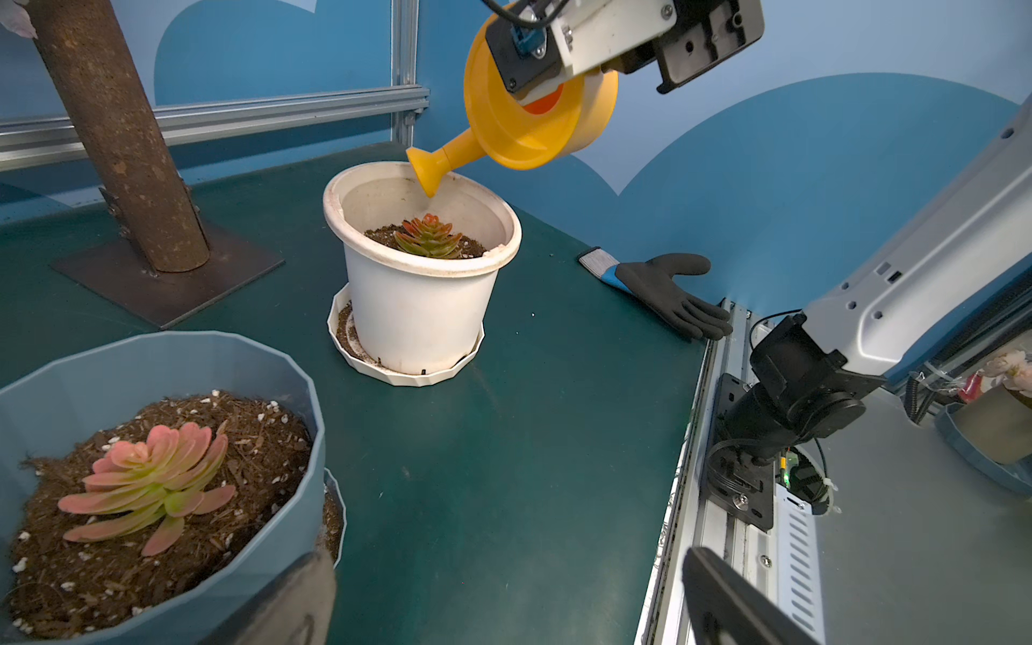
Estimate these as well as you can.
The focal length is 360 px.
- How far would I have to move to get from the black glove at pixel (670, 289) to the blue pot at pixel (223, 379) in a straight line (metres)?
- about 0.536 m
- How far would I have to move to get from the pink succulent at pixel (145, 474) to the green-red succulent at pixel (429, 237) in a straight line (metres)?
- about 0.231 m
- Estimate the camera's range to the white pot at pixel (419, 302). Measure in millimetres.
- about 291 mm
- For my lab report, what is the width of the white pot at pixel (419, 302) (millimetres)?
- about 153 mm
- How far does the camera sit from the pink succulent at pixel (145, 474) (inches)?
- about 6.5 in
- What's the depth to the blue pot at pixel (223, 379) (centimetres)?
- about 21.5 cm
